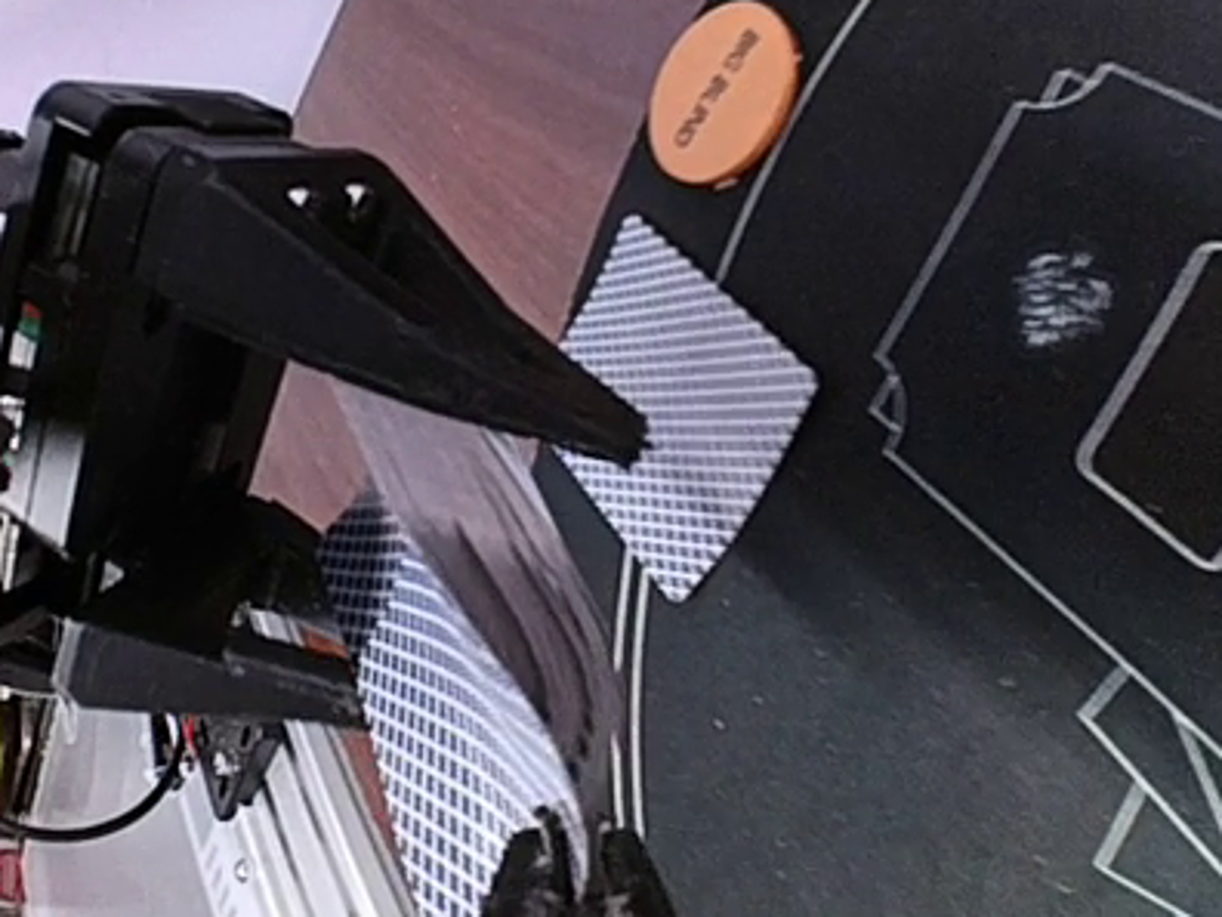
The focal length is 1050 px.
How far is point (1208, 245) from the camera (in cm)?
15.2
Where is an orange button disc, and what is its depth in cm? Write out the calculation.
Position in the image: (723, 91)
Endpoints: (679, 183), (768, 6)
Size in the image = sqrt((768 - 679)^2 + (183 - 6)^2) = 198 px
True size ≈ 5.0 cm
Depth = focal length * true size / size in the image = 1050 * 5.0 / 198 = 26.5 cm
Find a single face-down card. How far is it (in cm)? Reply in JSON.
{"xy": [686, 396], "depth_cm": 24.5}
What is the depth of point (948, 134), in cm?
20.2
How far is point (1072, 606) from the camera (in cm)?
15.8
